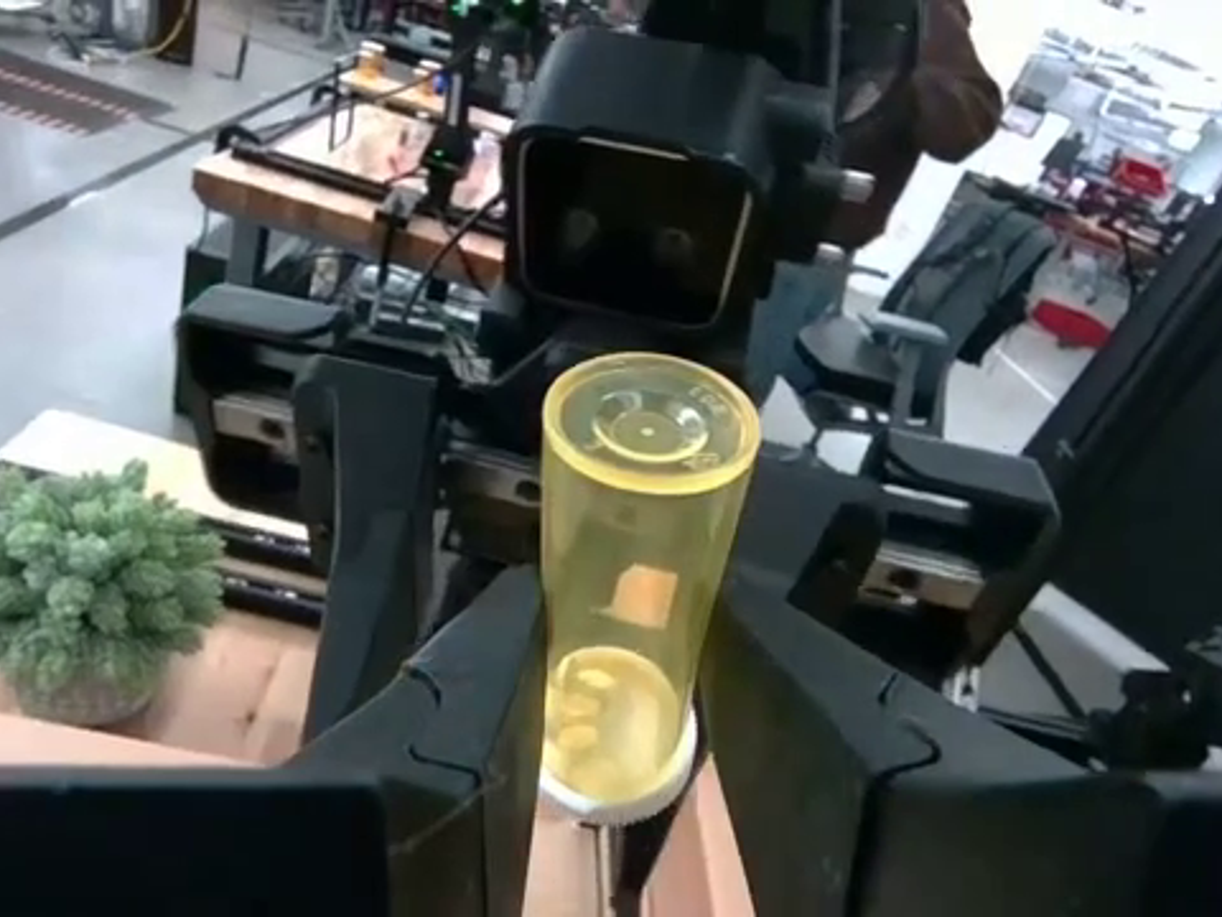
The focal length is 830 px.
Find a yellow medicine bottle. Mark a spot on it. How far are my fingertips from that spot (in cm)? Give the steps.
Where the fingertips would meet: pixel (636, 609), depth ~ 11.0 cm
Yellow medicine bottle: pixel (647, 419), depth ~ 9.0 cm
Ahead = object depth - fingertip depth = 9.0 - 11.0 = -2.0 cm
Right of the fingertips ~ -0.1 cm
Down from the fingertips ~ -2.4 cm
Distance = sqrt(ahead**2 + right**2 + down**2) = sqrt((-2.0)**2 + (-0.1)**2 + (-2.4)**2) = 3.1 cm
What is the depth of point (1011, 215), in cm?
242.9
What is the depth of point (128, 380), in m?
2.228
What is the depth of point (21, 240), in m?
2.670
